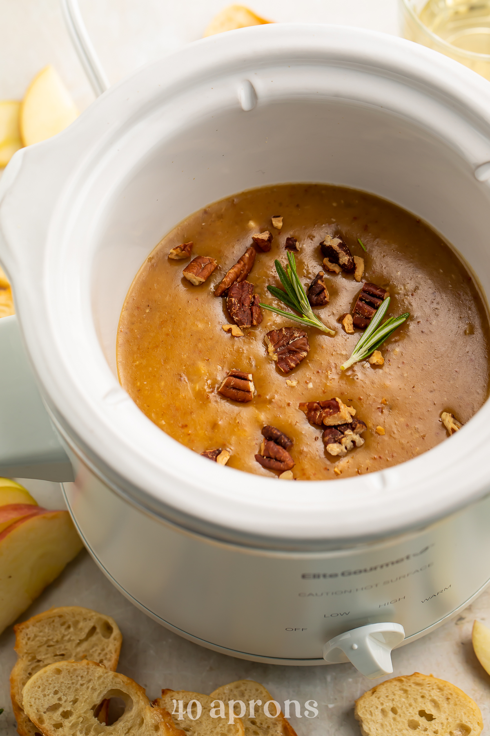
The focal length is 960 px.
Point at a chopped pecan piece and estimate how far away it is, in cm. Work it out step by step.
Location: (327, 412)
Edge pixels: (299, 408), (351, 415)
Apparent size = sqrt((351 - 299)**2 + (415 - 408)**2) = 52 px
Real size ~ 1.9 cm
Depth = focal length * real size / apparent size = 960 * 1.9 / 52 = 35.1 cm
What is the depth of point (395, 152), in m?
0.37
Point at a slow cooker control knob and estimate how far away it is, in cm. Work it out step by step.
Location: (366, 647)
Edge pixels: (323, 655), (402, 640)
Apparent size = sqrt((402 - 323)**2 + (655 - 640)**2) = 80 px
Real size ~ 3.0 cm
Depth = focal length * real size / apparent size = 960 * 3.0 / 80 = 36.0 cm
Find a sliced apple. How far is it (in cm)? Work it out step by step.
Location: (45, 107)
Edge pixels: (35, 142), (55, 69)
Apparent size = sqrt((55 - 35)**2 + (142 - 69)**2) = 76 px
Real size ~ 4.1 cm
Depth = focal length * real size / apparent size = 960 * 4.1 / 76 = 51.8 cm
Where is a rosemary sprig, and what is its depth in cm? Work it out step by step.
Location: (294, 297)
Edge pixels: (274, 261), (328, 334)
Apparent size = sqrt((328 - 274)**2 + (334 - 261)**2) = 91 px
Real size ~ 3.5 cm
Depth = focal length * real size / apparent size = 960 * 3.5 / 91 = 36.9 cm
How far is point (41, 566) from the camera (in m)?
0.42
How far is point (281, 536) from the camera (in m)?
0.28
